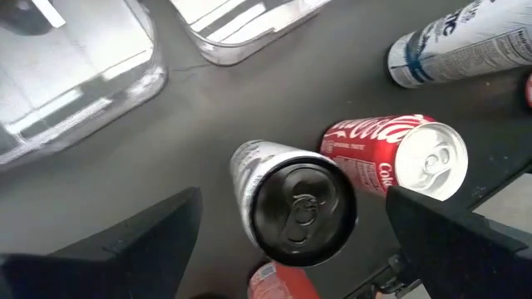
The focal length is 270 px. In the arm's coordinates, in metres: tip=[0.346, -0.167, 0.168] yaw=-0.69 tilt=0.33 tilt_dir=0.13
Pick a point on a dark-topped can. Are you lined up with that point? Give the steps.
Dark-topped can: pixel (293, 203)
Spot straight below the gripper: (281, 188)
Offset right in the image ≈ 0.006 m
Offset up in the image ≈ -0.008 m
Image right, in the arm's axes = (cos(yaw), sin(yaw)) = (cos(-0.69), sin(-0.69)) = (0.771, -0.637)
Image up, in the arm's axes = (-sin(yaw), cos(yaw)) = (0.637, 0.771)
Move = offset right × image right + offset up × image up = 0.006 × (0.771, -0.637) + (-0.008) × (0.637, 0.771) = (0.000, -0.010) m
Target = tip + move = (0.346, -0.167) + (0.000, -0.010) = (0.346, -0.177) m
Distance to move = √(0.000² + (-0.010)²) = 0.010 m
Lined up (within 0.02 m)? 0.010 < 0.02, so yes
